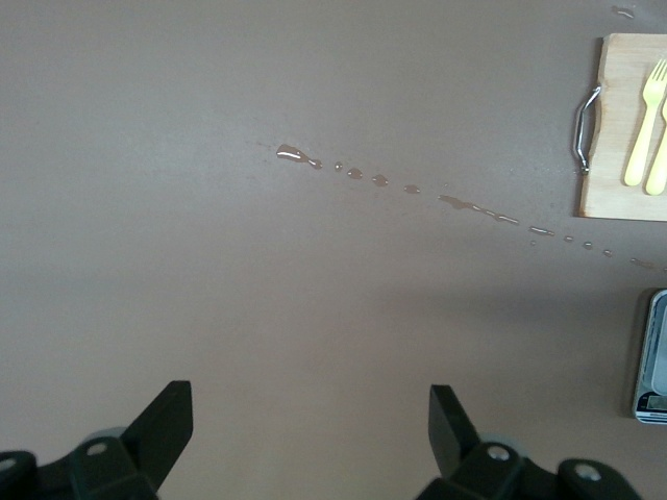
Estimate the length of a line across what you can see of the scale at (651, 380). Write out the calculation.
Physical size ≈ 17.9 cm
Edge pixels: (650, 303), (650, 422)
Apparent size = 422 - 303 = 119 px
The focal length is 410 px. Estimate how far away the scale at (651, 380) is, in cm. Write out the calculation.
Distance = focal length · physical size / apparent size = 410 · 17.9 / 119 = 61.7 cm
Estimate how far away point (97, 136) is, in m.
0.578
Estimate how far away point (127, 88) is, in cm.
56.6
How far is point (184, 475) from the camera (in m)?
0.656
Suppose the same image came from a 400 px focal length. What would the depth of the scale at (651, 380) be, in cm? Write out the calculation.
Distance = focal length · physical size / apparent size = 400 · 17.9 / 119 = 60.2 cm
